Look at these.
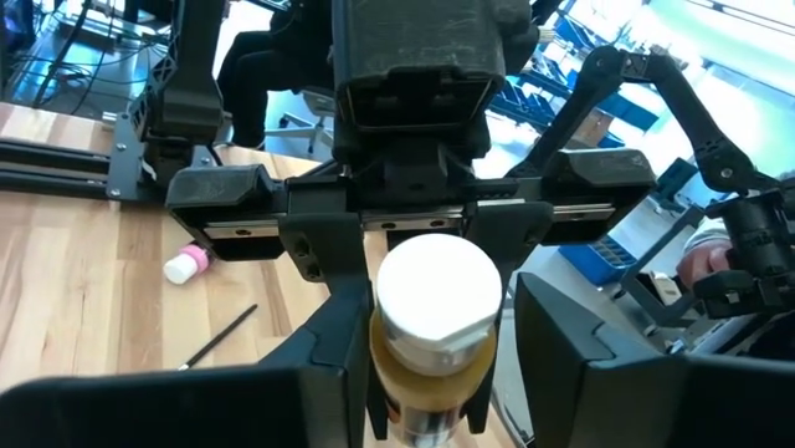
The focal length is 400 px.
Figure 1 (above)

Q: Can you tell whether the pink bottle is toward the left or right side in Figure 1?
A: left
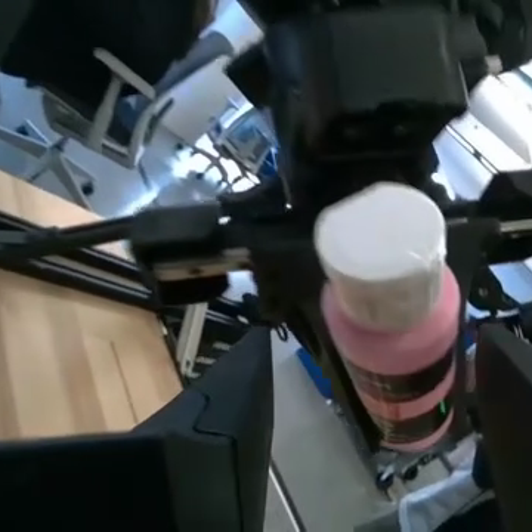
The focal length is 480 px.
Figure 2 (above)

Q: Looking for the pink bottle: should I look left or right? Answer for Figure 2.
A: right
